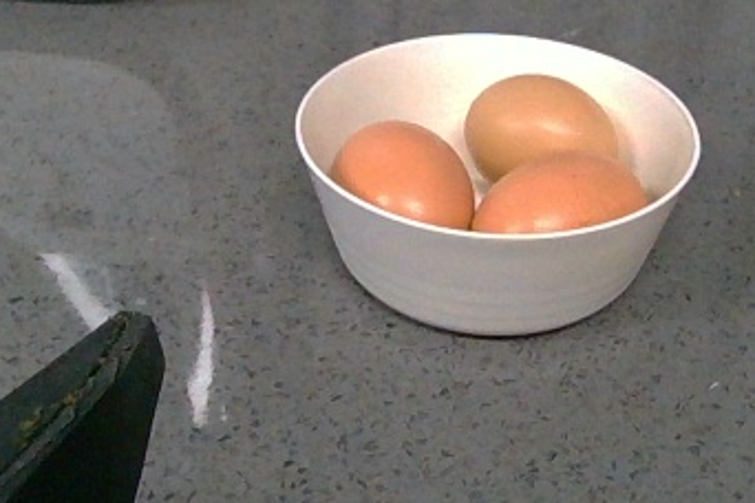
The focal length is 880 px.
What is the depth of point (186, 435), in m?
0.219
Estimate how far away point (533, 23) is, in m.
0.447
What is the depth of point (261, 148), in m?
0.335
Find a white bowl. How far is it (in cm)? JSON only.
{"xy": [460, 281], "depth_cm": 22.9}
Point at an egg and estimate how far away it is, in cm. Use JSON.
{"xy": [400, 166], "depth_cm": 25.1}
